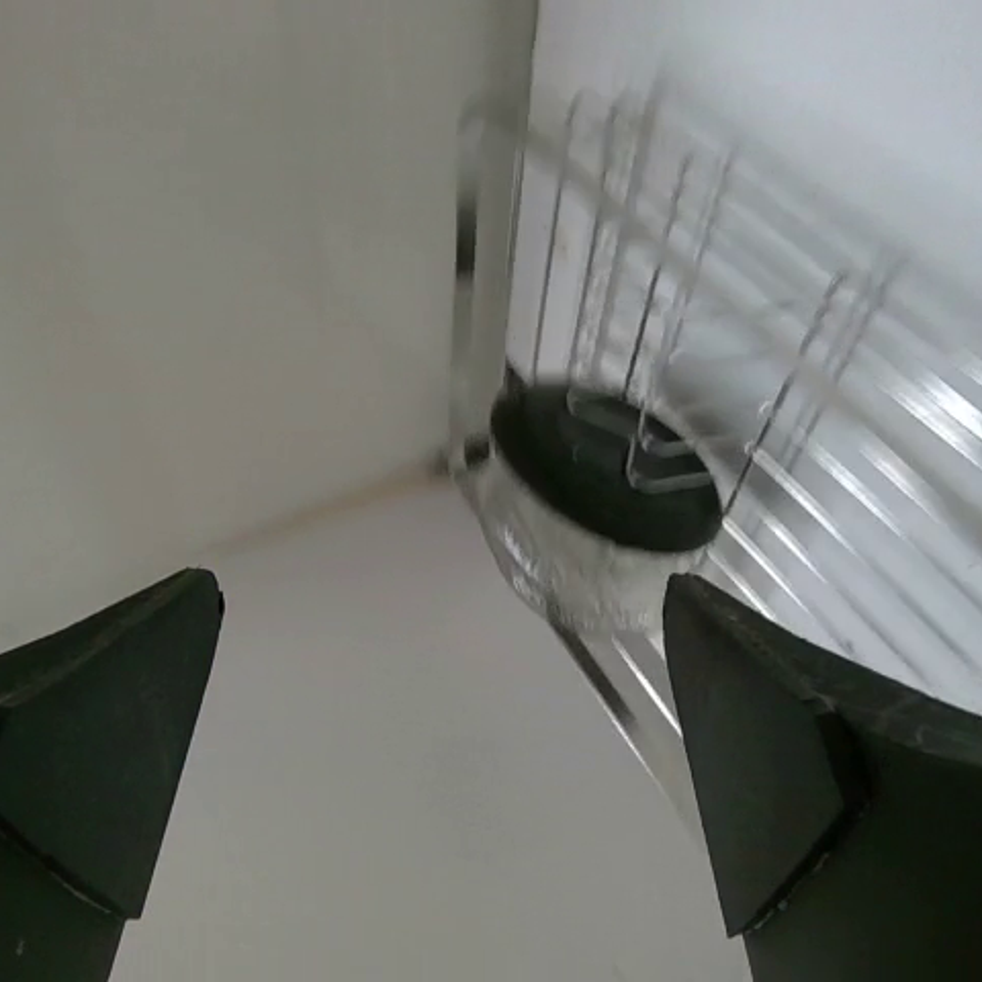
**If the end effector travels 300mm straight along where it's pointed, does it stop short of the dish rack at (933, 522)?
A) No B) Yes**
A

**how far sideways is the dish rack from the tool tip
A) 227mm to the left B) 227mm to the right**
B

